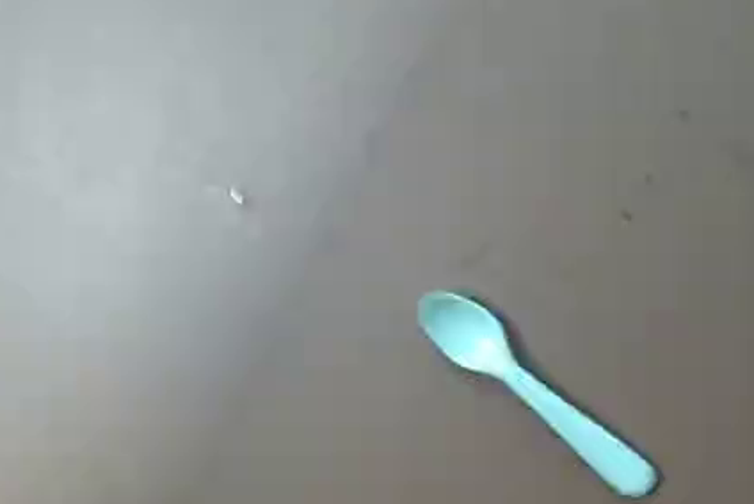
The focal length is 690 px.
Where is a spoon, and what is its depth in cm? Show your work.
Position in the image: (459, 328)
Opposite edges: (426, 293), (638, 496)
Span in the image = sqrt((638 - 426)^2 + (496 - 293)^2) = 294 px
True span ≈ 16.4 cm
Distance = focal length * true span / span in the image = 690 * 16.4 / 294 = 38.5 cm
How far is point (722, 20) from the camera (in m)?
0.333
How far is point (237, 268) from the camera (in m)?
0.405
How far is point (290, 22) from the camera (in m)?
0.372
